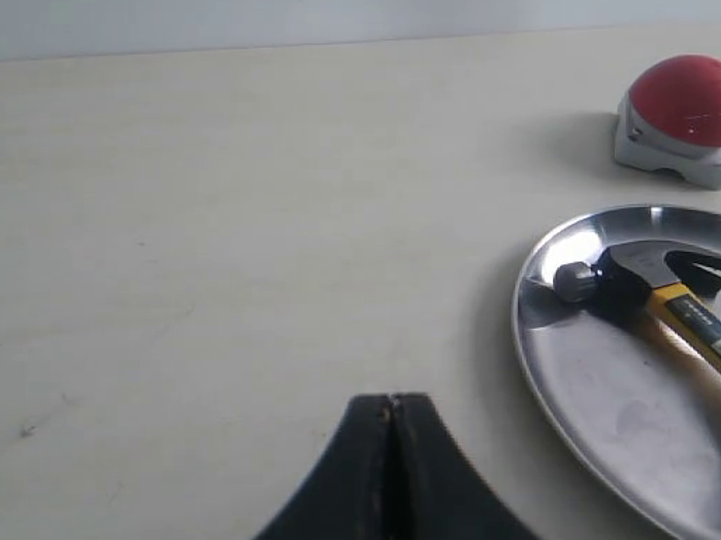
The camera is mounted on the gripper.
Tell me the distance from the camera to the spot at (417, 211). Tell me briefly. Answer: Its depth is about 46.4 centimetres.
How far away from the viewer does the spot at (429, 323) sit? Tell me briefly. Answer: The camera is 39.2 centimetres from the spot at (429, 323).
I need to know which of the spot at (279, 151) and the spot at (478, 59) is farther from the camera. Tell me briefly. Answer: The spot at (478, 59) is further.
